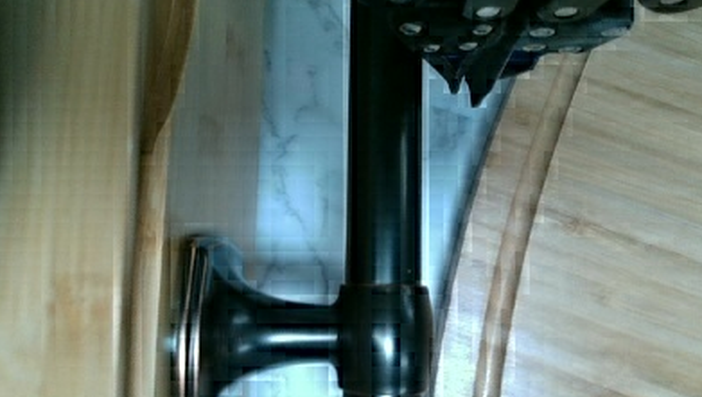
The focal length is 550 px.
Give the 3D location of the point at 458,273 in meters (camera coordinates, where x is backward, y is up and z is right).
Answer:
(-0.230, -0.031, 0.045)

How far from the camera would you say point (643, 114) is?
0.229m

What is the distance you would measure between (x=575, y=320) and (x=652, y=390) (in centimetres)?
4.0

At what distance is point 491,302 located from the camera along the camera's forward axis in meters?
0.227

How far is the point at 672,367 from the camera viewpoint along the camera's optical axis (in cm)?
22.1

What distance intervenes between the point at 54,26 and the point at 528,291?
0.189 m

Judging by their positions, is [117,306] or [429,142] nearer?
[117,306]

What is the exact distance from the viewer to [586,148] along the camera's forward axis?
0.229m

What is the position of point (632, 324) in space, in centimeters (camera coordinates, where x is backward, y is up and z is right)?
(-22.3, -5.1, 11.4)

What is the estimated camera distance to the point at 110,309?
11.3cm

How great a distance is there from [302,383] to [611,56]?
188mm

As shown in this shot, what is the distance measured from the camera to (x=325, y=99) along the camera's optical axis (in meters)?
0.247

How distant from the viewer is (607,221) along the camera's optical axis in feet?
0.744

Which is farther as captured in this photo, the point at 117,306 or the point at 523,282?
the point at 523,282

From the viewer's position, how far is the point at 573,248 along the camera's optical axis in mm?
226

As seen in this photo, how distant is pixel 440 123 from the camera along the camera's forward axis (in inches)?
9.60

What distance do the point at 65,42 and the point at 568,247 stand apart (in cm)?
19.2

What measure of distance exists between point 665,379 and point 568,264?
0.058m

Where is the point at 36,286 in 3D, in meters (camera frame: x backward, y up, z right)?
(-0.113, -0.018, -0.063)
